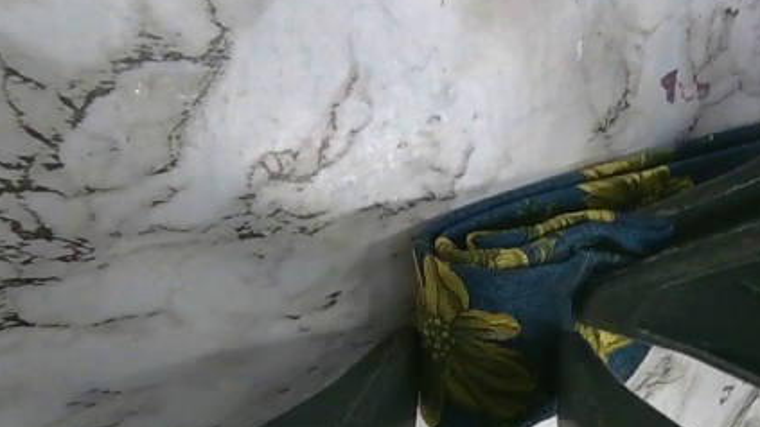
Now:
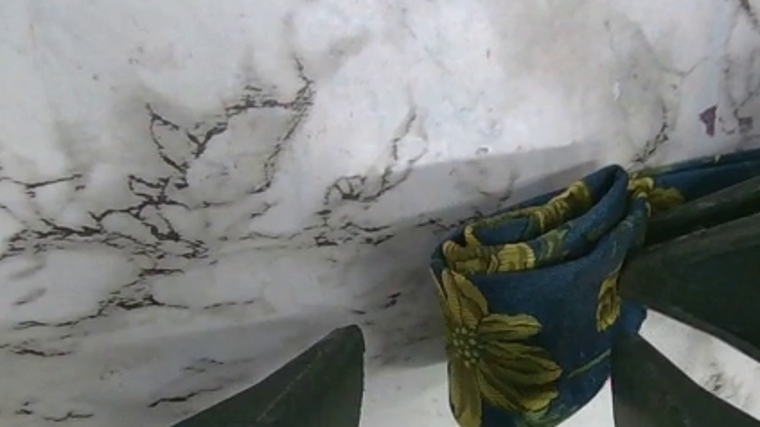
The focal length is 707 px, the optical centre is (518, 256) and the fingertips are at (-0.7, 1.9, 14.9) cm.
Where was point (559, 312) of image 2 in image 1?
[539, 316]
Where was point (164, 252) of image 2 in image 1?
[32, 255]
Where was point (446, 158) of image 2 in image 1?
[394, 128]
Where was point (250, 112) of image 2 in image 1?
[147, 67]
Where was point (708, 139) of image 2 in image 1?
[669, 106]
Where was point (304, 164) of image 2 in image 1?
[220, 136]
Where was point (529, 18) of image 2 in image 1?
out of view
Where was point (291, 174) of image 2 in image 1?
[204, 150]
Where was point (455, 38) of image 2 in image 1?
out of view
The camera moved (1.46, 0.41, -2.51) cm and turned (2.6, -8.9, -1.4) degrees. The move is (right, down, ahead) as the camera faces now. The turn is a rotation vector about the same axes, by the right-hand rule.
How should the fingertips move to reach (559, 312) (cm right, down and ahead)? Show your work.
Match in image 1: (539, 316)
Lens distortion: small
Corrected for the turn = (539, 316) rotated by (-2.6, 8.9, 1.4) degrees = (649, 352)
Disparity in x = 649 - 559 = 90 px
Pixels from centre = 649 - 518 = 131 px
Depth = (focal length * move right - pixels from centre * move ahead) / disparity = (707 * 1.46 - 131 * (-2.51)) / 90 = (1032.22 - (-328.81)) / 90 = 1361.03 / 90 = 15.1 cm
Right of the camera = (x - centre x) * depth / focal length = (559 - 518) * 15.1 / 707 = 0.9 cm
Down from the camera = (y - centre y) * depth / focal length = (312 - 256) * 15.1 / 707 = 1.2 cm
Offset = (right, down, depth) - fingertips = (0.9, 1.2, 15.1) - (-0.7, 1.9, 14.9) = (1.6, -0.7, 0.2) cm
Between the fingers? maybe
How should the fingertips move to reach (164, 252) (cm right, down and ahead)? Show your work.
Match in image 1: (32, 255)
Lens distortion: small
Corrected for the turn = (32, 255) rotated by (-2.6, 8.9, 1.4) degrees = (179, 276)
Disparity in y = 276 - 252 = 24 px
Pixels from centre = 276 - 256 = 20 px
Depth = (focal length * move down - pixels from centre * move ahead) / disparity = (707 * 0.41 - 20 * (-2.51)) / 24 = (289.87 - (-50.2)) / 24 = 340.07 / 24 = 14.2 cm
Right of the camera = (x - centre x) * depth / focal length = (164 - 518) * 14.2 / 707 = -7.1 cm
Down from the camera = (y - centre y) * depth / focal length = (252 - 256) * 14.2 / 707 = -0.1 cm
Offset = (right, down, depth) - fingertips = (-7.1, -0.1, 14.2) - (-0.7, 1.9, 14.9) = (-6.4, -2.0, -0.7) cm
Between the fingers? no
